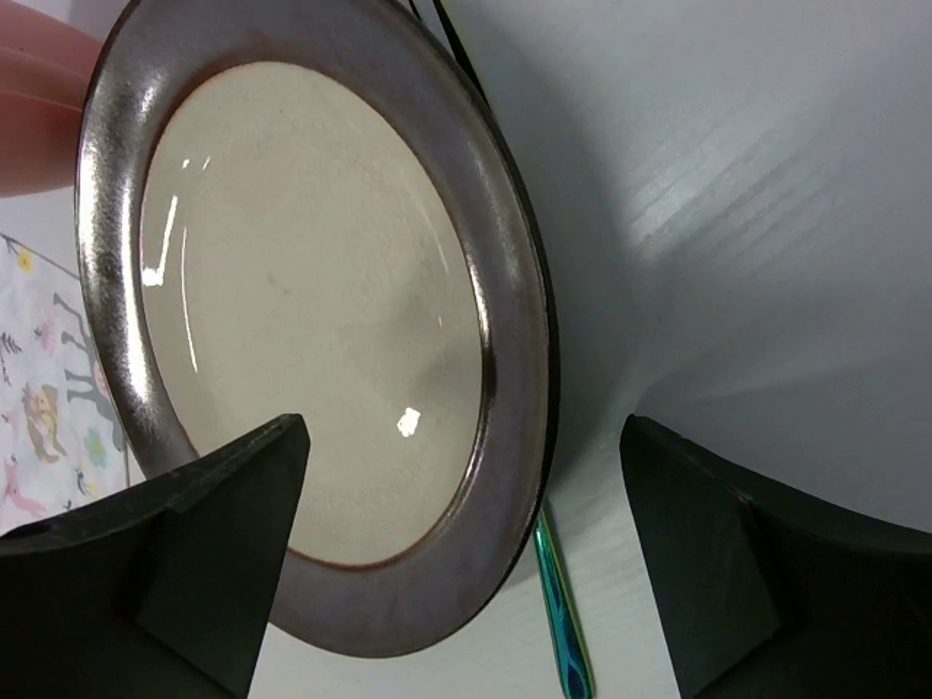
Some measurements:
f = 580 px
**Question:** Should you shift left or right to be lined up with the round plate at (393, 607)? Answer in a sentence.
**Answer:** To line up with the round plate at (393, 607), the gripper must shift left.

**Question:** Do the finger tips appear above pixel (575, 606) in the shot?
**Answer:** Yes.

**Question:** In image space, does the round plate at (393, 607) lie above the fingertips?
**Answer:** No.

